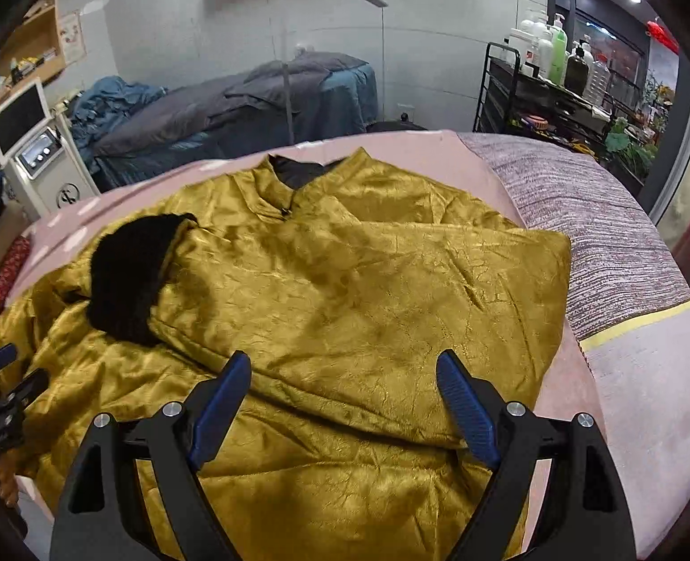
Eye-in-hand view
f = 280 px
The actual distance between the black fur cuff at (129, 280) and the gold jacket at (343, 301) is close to twenty-one centimetres.
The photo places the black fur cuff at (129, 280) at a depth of twenty-one centimetres.
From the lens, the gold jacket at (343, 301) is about nineteen centimetres away.
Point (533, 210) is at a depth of twenty-four centimetres.
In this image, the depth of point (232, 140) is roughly seventy-seven centimetres.
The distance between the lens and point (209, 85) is one hundred four centimetres.
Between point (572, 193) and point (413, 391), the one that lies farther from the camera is point (572, 193).
